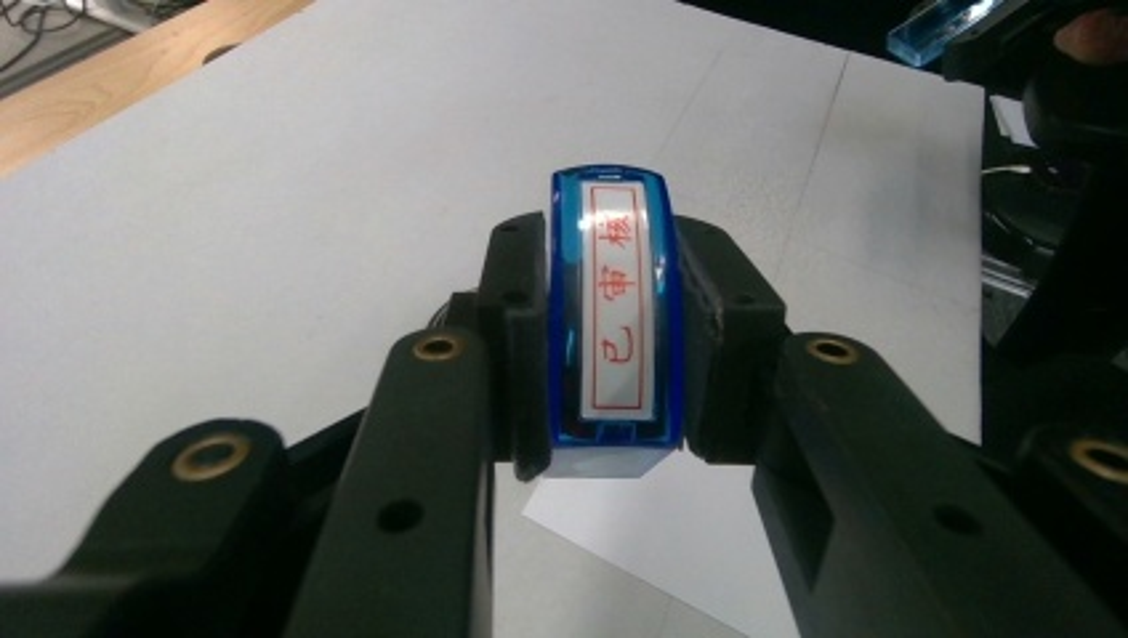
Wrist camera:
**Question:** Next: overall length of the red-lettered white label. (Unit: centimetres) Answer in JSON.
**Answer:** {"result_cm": 4.3}

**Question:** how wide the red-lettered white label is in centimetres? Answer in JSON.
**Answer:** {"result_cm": 1.2}

